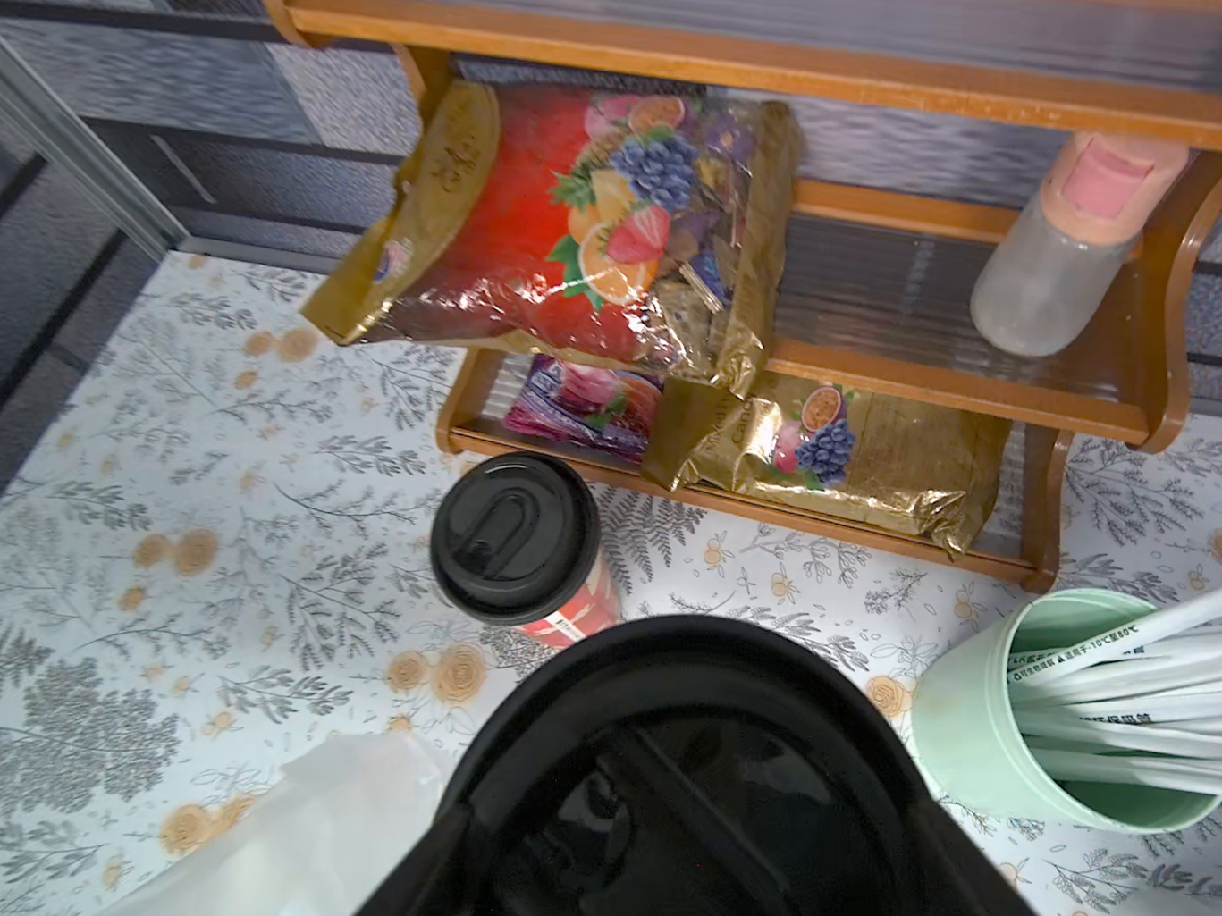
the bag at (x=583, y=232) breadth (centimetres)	16.3
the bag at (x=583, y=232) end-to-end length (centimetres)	23.3
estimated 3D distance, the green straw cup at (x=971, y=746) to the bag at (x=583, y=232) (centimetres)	34.3
